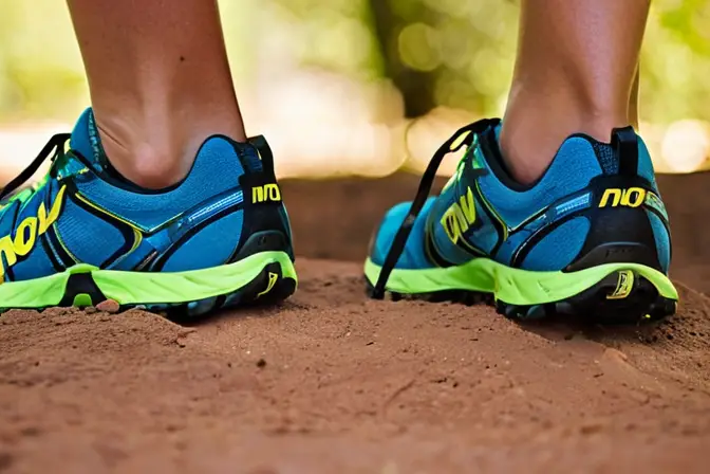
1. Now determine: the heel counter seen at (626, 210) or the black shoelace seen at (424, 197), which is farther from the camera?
the black shoelace
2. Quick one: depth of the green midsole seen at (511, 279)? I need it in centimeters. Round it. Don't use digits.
eighty-nine centimetres
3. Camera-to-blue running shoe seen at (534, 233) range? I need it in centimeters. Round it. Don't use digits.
eighty-seven centimetres
